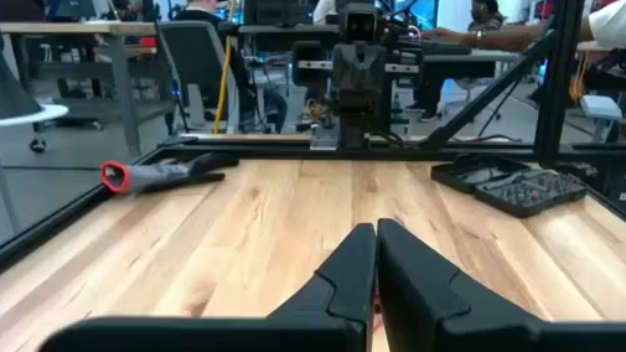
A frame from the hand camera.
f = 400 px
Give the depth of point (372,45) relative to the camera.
approx. 55.4 cm

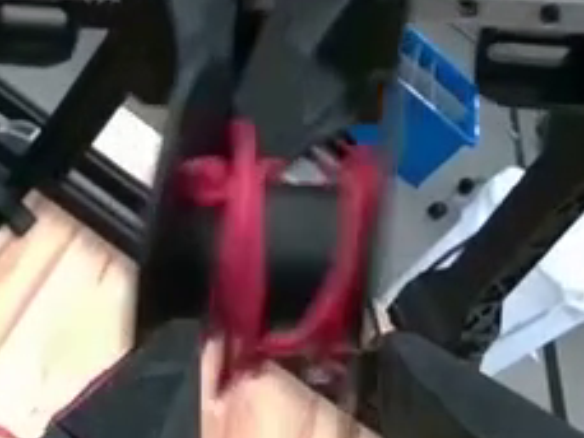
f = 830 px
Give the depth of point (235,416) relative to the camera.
approx. 66.5 cm

